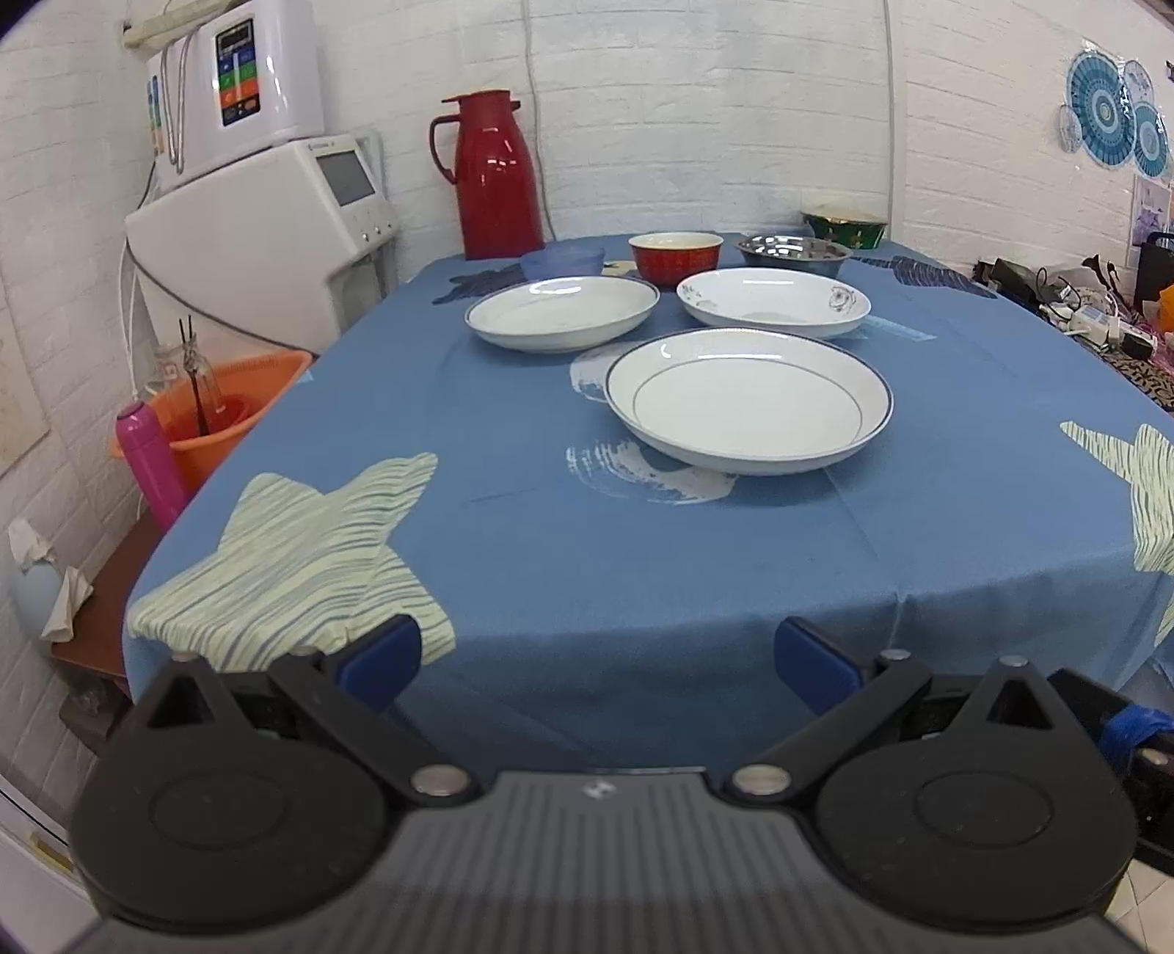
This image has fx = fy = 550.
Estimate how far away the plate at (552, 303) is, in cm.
50.3
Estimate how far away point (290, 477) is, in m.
0.336
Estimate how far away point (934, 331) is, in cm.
47.2
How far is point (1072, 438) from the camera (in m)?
0.303
